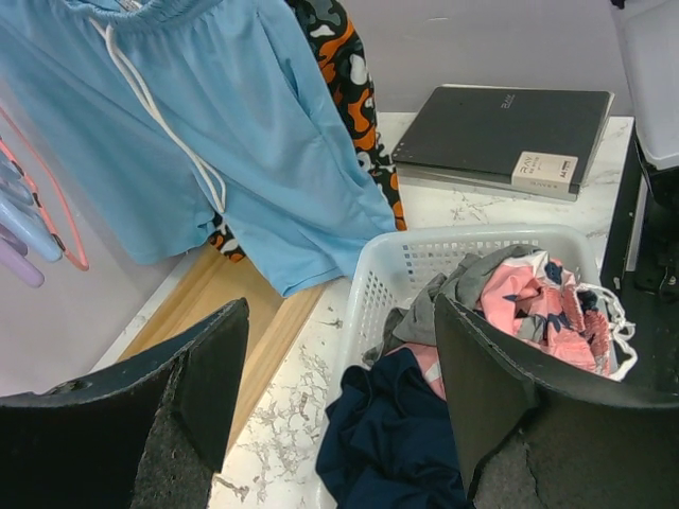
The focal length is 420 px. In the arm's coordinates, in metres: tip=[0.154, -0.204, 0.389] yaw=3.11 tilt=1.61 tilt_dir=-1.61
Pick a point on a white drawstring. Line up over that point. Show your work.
White drawstring: at (125, 68)
Spot straight below the gripper: (448, 480)
Error right in the image ≈ -0.243 m
Error up in the image ≈ 0.358 m
Image right, in the arm's axes = (cos(yaw), sin(yaw)) = (cos(3.11), sin(3.11)) = (-1.000, 0.032)
Image up, in the arm's axes = (-sin(yaw), cos(yaw)) = (-0.032, -1.000)
Move = error right × image right + error up × image up = -0.243 × (-1.000, 0.032) + 0.358 × (-0.032, -1.000) = (0.232, -0.366) m
Target = tip + move = (0.154, -0.204) + (0.232, -0.366) = (0.386, -0.570) m
Distance to move = √(0.232² + (-0.366)²) = 0.433 m
Lined up to begin with (within 0.02 m)? 0.433 ≥ 0.02, so no
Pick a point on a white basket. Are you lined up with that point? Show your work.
White basket: at (399, 262)
Spot straight below the gripper: (448, 480)
Error right in the image ≈ -0.028 m
Error up in the image ≈ 0.278 m
Image right, in the arm's axes = (cos(yaw), sin(yaw)) = (cos(3.11), sin(3.11)) = (-1.000, 0.032)
Image up, in the arm's axes = (-sin(yaw), cos(yaw)) = (-0.032, -1.000)
Move = error right × image right + error up × image up = -0.028 × (-1.000, 0.032) + 0.278 × (-0.032, -1.000) = (0.019, -0.279) m
Target = tip + move = (0.154, -0.204) + (0.019, -0.279) = (0.173, -0.483) m
Distance to move = √(0.019² + (-0.279)²) = 0.280 m
Lined up (within 0.02 m)? 0.280 ≥ 0.02, so no
